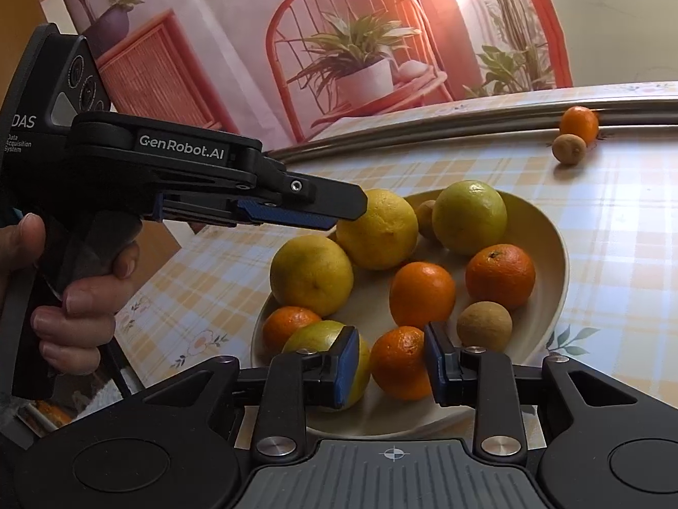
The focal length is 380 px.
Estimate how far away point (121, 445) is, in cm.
4.8
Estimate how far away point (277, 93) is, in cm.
76.4
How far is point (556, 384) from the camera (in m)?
0.075
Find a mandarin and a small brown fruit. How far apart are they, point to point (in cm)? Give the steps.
Mandarin: at (422, 289), depth ≈ 19.1 cm
Small brown fruit: at (567, 149), depth ≈ 28.0 cm
Offset across the image ≈ 16.2 cm
Depth offset = 28.0 - 19.1 = 8.9 cm
Total distance = √(offset across the image² + depth offset²) = √(16.2² + 8.9²) = 18.5 cm
